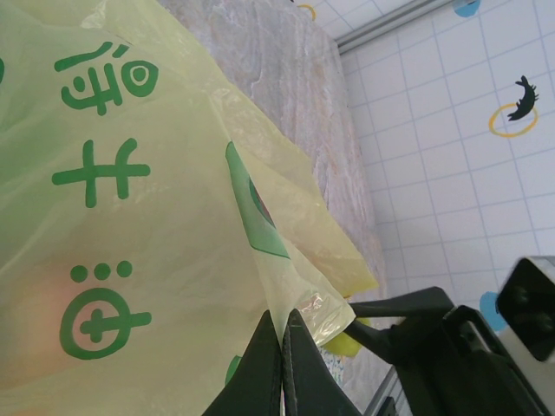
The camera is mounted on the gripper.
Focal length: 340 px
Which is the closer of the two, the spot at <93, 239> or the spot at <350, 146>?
The spot at <93, 239> sits closer.
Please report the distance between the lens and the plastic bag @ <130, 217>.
Roughly 20.2 centimetres.
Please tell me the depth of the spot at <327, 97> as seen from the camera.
It's roughly 65.5 centimetres from the lens.
